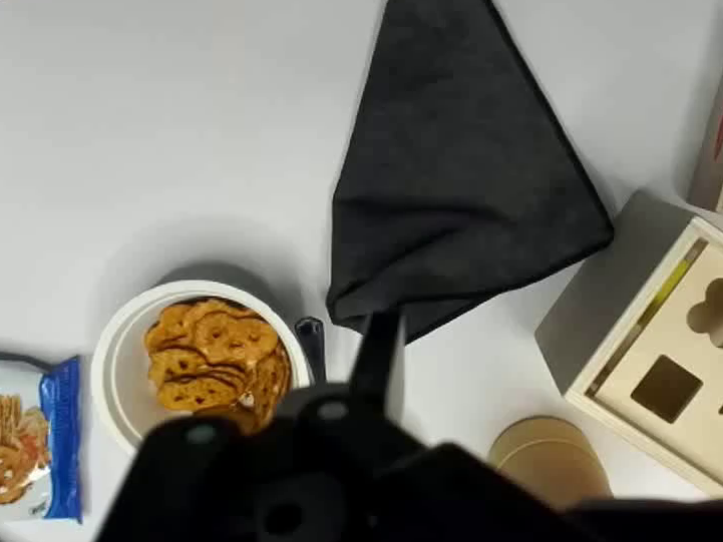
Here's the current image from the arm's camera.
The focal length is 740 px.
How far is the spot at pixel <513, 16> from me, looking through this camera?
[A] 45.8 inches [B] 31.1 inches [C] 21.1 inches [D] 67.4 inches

C

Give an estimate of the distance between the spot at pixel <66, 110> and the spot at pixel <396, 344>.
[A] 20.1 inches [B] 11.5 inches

A

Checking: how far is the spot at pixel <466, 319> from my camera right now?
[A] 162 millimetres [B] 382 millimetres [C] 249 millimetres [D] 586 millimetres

D

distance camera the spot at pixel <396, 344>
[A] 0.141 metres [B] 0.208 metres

A

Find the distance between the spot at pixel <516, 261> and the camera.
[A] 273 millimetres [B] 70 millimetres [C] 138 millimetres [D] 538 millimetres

D

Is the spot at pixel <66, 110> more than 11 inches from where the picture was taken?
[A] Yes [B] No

A

